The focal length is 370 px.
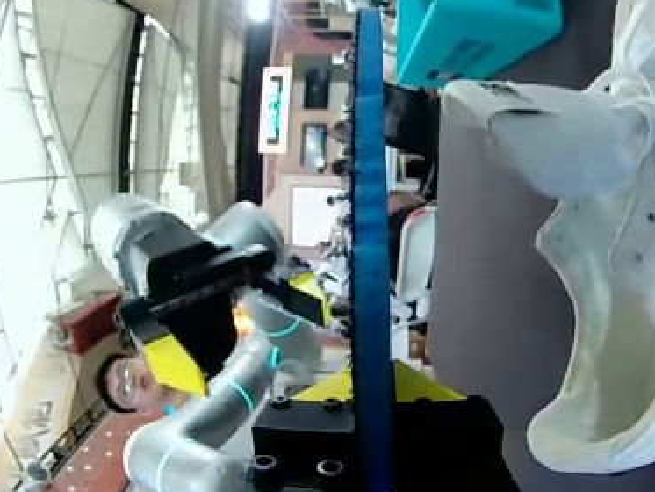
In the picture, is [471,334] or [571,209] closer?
[571,209]

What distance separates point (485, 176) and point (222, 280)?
0.452 meters

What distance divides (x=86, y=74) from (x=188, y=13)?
7.035ft

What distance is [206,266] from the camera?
27.3 cm

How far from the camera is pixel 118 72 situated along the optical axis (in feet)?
17.523

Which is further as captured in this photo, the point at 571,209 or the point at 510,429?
the point at 510,429

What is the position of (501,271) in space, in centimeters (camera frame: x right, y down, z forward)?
(24.4, 3.8, 48.1)

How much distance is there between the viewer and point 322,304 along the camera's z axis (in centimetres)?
23.0

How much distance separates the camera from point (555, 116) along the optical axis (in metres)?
0.102

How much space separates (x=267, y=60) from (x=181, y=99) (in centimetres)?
183.9

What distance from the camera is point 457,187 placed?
2.336ft

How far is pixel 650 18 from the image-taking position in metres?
0.091

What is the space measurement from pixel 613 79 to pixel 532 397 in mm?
364

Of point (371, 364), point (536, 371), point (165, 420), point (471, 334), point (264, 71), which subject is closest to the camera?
point (371, 364)

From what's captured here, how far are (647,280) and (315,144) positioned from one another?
7086 mm

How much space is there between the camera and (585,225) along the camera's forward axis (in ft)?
0.484

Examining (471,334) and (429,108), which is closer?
(471,334)

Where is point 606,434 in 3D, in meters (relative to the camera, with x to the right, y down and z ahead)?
(0.135, 0.099, 0.128)

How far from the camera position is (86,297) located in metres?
5.109

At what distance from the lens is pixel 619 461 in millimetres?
106

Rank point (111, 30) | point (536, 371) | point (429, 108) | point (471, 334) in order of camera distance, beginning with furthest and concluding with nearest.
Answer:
point (111, 30) > point (429, 108) > point (471, 334) > point (536, 371)

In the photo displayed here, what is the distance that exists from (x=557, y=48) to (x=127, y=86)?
710.9 centimetres

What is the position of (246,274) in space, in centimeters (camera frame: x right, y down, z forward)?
(-6.4, 2.3, 28.5)
